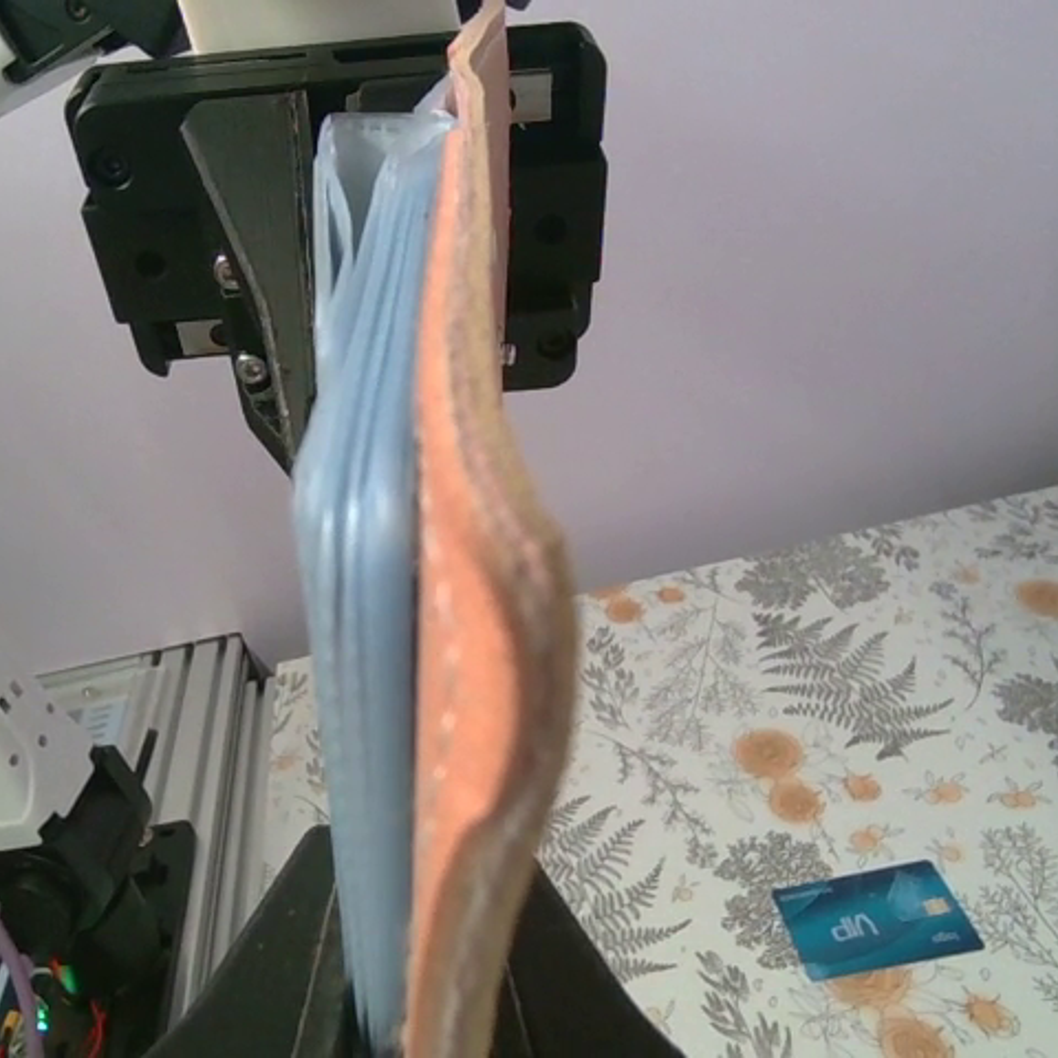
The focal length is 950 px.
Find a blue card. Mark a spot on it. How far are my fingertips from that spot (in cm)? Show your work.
Where the fingertips would meet: at (424, 874), depth ≈ 9.5 cm
Blue card: at (871, 920), depth ≈ 47.9 cm
Forward = object depth − fingertip depth = 47.9 − 9.5 = 38.4 cm
Right of the fingertips ≈ 23.6 cm
Down from the fingertips ≈ 16.1 cm
Straight-line distance = √(forward² + right² + down²) = √(38.4² + 23.6² + 16.1²) = 47.9 cm
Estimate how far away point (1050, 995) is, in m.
0.430
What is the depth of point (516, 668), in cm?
6.2
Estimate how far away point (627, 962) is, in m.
0.492
